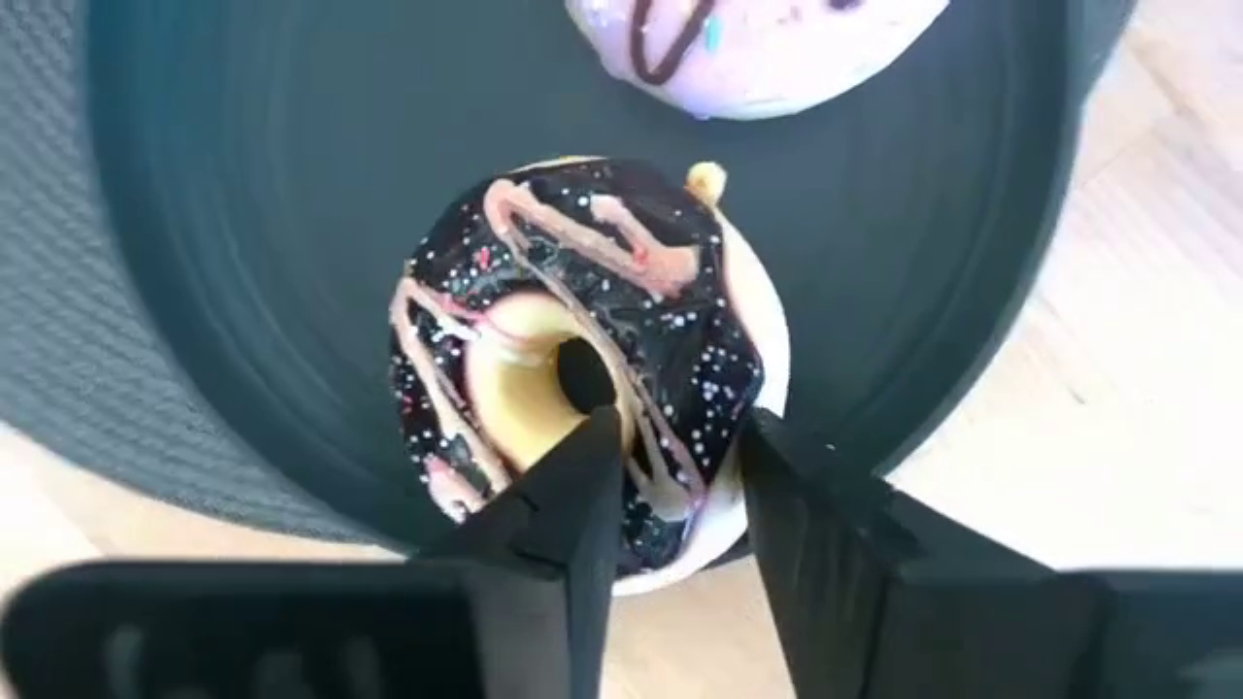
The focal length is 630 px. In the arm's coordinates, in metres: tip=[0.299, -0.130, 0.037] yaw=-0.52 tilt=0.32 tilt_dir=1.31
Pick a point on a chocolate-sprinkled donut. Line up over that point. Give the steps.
Chocolate-sprinkled donut: at (581, 369)
Where the gripper would land: (680, 458)
Offset right in the picture: about -0.019 m
Offset up in the picture: about 0.015 m
Picture right, in the arm's axes = (cos(yaw), sin(yaw)) = (cos(-0.52), sin(-0.52)) = (0.868, -0.497)
Picture up, in the arm's axes = (-sin(yaw), cos(yaw)) = (0.497, 0.868)
Move = offset right * picture right + offset up * picture up = -0.019 * (0.868, -0.497) + 0.015 * (0.497, 0.868) = (-0.009, 0.022) m
Target = tip + move = (0.299, -0.130) + (-0.009, 0.022) = (0.290, -0.108) m
Length of the move = sqrt((-0.009)^2 + 0.022^2) = 0.024 m
Already lined up (within 0.02 m)? 0.024 >= 0.02, so no
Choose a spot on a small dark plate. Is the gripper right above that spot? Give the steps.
Small dark plate: at (232, 253)
Where the gripper would land: (680, 458)
Offset right in the picture: about -0.104 m
Offset up in the picture: about 0.039 m
Picture right, in the arm's axes = (cos(yaw), sin(yaw)) = (cos(-0.52), sin(-0.52)) = (0.868, -0.497)
Picture up, in the arm's axes = (-sin(yaw), cos(yaw)) = (0.497, 0.868)
Move = offset right * picture right + offset up * picture up = -0.104 * (0.868, -0.497) + 0.039 * (0.497, 0.868) = (-0.071, 0.086) m
Target = tip + move = (0.299, -0.130) + (-0.071, 0.086) = (0.228, -0.044) m
Length of the move = sqrt((-0.071)^2 + 0.086^2) = 0.112 m
Lined up (within 0.02 m)? 0.112 >= 0.02, so no
